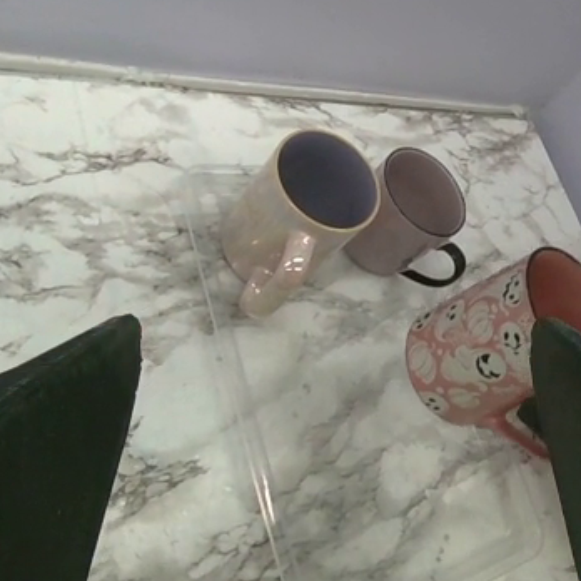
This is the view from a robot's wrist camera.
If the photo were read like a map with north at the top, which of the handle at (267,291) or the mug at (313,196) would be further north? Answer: the mug
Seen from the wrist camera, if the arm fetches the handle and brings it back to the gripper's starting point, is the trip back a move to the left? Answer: no
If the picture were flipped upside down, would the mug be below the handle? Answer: yes
